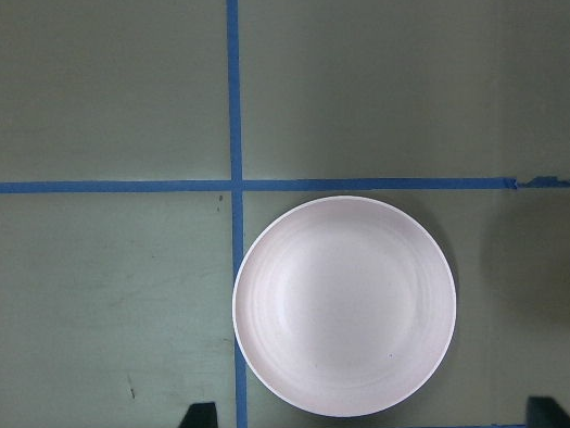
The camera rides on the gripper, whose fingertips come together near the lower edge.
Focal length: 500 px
Under 50 cm from my fingertips to the plate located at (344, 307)?
=> yep
